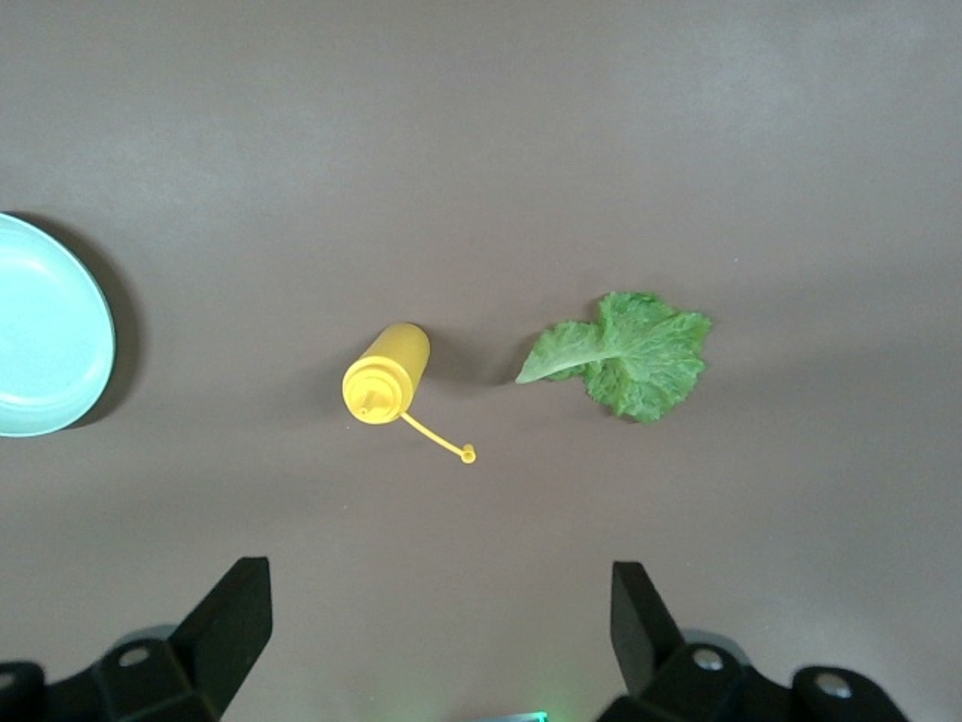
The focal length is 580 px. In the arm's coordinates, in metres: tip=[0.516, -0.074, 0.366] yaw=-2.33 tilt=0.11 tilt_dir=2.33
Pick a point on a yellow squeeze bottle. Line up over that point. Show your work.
Yellow squeeze bottle: at (379, 387)
Spot straight below the gripper: (470, 336)
Gap right in the image ≈ -0.055 m
Gap up in the image ≈ -0.004 m
Image right, in the arm's axes = (cos(yaw), sin(yaw)) = (cos(-2.33), sin(-2.33)) = (-0.688, -0.725)
Image up, in the arm's axes = (-sin(yaw), cos(yaw)) = (0.725, -0.688)
Move = gap right × image right + gap up × image up = -0.055 × (-0.688, -0.725) + (-0.004) × (0.725, -0.688) = (0.035, 0.043) m
New position = tip + move = (0.516, -0.074) + (0.035, 0.043) = (0.551, -0.031) m
Length of the move = √(0.035² + 0.043²) = 0.055 m
Already lined up (within 0.02 m)? 0.055 ≥ 0.02, so no
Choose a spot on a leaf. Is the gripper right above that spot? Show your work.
Leaf: at (636, 357)
Spot straight below the gripper: (470, 336)
Gap right in the image ≈ 0.145 m
Gap up in the image ≈ -0.016 m
Image right, in the arm's axes = (cos(yaw), sin(yaw)) = (cos(-2.33), sin(-2.33)) = (-0.688, -0.725)
Image up, in the arm's axes = (-sin(yaw), cos(yaw)) = (0.725, -0.688)
Move = gap right × image right + gap up × image up = 0.145 × (-0.688, -0.725) + (-0.016) × (0.725, -0.688) = (-0.111, -0.094) m
New position = tip + move = (0.516, -0.074) + (-0.111, -0.094) = (0.405, -0.168) m
Length of the move = √((-0.111)² + (-0.094)²) = 0.145 m
Lined up (within 0.02 m)? 0.145 ≥ 0.02, so no
